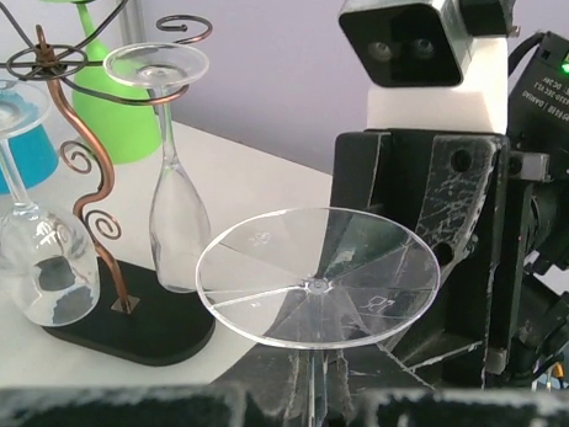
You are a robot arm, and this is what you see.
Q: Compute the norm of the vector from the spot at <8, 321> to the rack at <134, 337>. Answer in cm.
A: 15.7 cm
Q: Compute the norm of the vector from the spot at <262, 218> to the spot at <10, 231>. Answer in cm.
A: 27.7 cm
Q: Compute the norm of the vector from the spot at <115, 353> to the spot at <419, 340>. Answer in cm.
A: 46.4 cm
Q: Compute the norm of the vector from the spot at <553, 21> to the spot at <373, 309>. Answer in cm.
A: 67.9 cm
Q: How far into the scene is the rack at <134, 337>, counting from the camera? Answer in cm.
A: 55.7 cm
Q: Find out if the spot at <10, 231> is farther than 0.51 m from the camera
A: no
